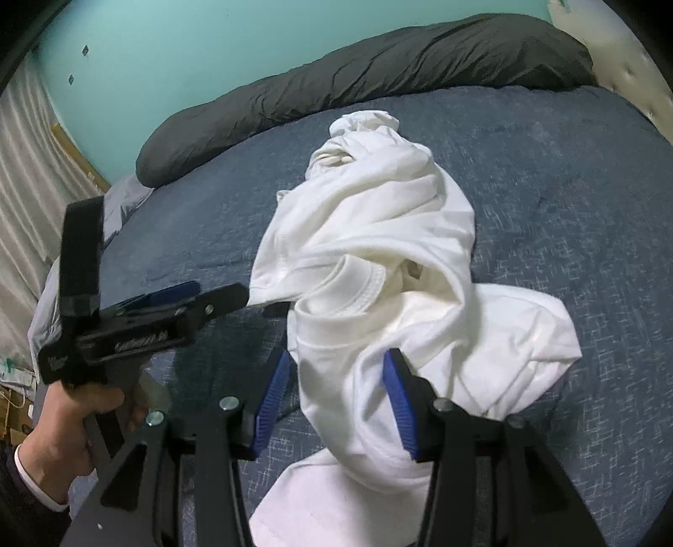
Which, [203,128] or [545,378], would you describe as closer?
[545,378]

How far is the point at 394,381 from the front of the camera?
0.333 ft

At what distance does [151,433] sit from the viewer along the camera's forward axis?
2.28 inches

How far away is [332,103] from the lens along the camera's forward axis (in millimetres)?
620

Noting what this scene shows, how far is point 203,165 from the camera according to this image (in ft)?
2.561

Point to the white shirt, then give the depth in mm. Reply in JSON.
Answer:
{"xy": [378, 252], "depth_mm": 169}

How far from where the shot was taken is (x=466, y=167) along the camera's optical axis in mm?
292

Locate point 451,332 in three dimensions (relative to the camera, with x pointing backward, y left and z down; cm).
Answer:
(-13.4, -6.5, 2.4)

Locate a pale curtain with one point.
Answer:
(25, 189)

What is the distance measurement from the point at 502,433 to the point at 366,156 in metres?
0.249

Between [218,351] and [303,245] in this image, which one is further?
[218,351]

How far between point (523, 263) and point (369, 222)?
147 millimetres

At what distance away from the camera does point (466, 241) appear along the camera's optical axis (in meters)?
0.195

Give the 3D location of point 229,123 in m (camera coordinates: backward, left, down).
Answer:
(-0.695, 0.358, -0.559)

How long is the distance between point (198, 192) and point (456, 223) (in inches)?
26.53

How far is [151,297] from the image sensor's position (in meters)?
0.196

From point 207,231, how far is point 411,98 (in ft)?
1.976

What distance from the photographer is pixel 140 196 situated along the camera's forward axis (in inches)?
37.10

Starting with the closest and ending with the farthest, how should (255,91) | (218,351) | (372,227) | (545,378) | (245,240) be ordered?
1. (545,378)
2. (372,227)
3. (218,351)
4. (245,240)
5. (255,91)
